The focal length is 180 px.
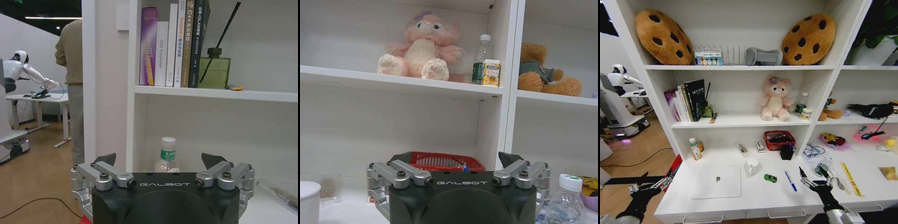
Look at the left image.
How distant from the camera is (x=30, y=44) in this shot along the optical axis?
367.1cm

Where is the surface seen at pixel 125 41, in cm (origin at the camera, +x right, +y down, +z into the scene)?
(-9.0, -27.0, 68.0)

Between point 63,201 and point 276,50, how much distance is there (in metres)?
1.858

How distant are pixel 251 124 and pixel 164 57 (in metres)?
0.426

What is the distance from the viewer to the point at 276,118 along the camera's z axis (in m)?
0.656

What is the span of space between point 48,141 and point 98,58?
2801 mm

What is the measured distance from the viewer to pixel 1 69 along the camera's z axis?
2.111m

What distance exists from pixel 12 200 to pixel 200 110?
6.089ft

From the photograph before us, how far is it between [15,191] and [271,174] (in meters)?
2.098

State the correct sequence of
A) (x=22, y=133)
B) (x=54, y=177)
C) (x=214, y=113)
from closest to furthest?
(x=214, y=113) < (x=54, y=177) < (x=22, y=133)

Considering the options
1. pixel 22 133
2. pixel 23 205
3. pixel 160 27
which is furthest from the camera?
pixel 22 133

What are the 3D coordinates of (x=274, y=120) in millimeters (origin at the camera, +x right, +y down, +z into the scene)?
(454, 22, 658)

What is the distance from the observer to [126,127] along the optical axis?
0.743 m

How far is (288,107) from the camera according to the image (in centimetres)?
64.4

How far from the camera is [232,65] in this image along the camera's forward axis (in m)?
0.641

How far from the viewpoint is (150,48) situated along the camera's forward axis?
49.4 cm

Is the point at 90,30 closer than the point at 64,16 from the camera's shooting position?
Yes

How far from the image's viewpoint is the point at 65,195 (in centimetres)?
170.0

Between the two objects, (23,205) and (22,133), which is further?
(22,133)

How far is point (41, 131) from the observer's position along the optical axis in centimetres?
341.8

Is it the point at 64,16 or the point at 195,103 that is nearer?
the point at 195,103

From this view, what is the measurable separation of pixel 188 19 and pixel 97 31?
377mm

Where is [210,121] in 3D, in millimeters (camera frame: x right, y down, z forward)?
(229, 25, 687)
